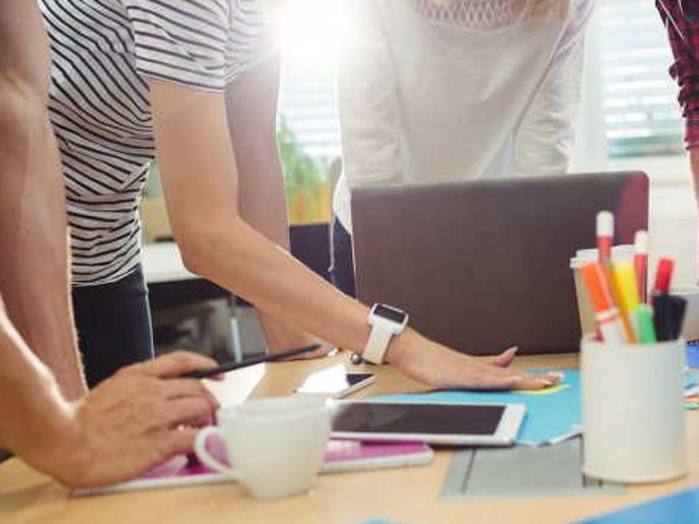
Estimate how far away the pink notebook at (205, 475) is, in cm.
101.9
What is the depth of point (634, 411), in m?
0.925
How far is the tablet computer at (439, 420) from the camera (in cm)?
111.7
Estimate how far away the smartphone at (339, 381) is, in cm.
142.3
